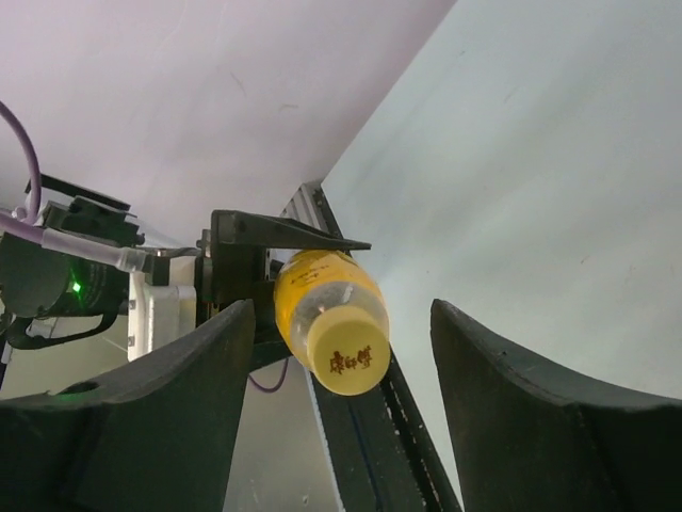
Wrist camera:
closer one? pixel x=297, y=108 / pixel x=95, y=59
pixel x=95, y=59

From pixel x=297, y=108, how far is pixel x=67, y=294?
Around 597 mm, point to point.

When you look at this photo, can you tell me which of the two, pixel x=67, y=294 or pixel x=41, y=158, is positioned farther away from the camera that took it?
Probably pixel x=41, y=158.

